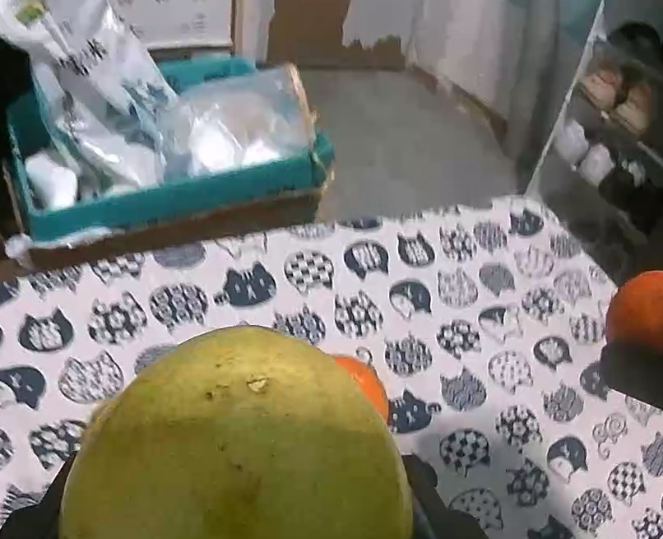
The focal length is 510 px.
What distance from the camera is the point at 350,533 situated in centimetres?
7.1

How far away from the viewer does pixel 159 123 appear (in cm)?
52.6

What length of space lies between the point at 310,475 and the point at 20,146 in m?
0.621

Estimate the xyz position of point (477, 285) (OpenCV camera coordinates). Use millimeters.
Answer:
(133, 13, 446)

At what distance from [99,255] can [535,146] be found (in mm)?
1367

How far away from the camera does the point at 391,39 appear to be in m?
1.804

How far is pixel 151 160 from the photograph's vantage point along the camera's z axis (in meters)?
0.529

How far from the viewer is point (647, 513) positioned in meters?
0.307

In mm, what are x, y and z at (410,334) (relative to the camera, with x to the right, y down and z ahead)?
(63, 50, 394)

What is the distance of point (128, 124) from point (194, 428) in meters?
0.513

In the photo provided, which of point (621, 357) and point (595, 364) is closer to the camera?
point (621, 357)

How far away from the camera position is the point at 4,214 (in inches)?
25.76

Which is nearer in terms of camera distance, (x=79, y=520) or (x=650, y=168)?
(x=79, y=520)

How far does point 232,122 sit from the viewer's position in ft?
1.806

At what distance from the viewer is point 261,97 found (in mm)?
540

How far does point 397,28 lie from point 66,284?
1.794m

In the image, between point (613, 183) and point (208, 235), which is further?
point (613, 183)

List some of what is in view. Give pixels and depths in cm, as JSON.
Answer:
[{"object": "large green pomelo", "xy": [234, 513], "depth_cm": 6.4}]
